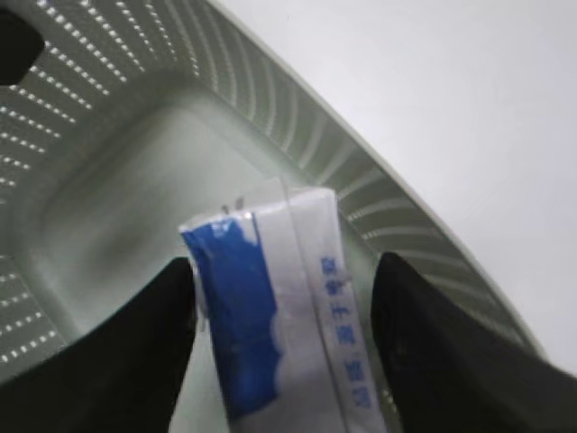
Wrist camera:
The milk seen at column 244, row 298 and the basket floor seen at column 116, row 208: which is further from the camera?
the basket floor

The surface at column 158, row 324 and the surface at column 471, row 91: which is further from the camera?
the surface at column 471, row 91

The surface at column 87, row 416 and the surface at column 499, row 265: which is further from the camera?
the surface at column 499, row 265

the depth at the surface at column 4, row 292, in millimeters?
approximately 244 mm

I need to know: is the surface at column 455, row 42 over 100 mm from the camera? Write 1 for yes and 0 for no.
1

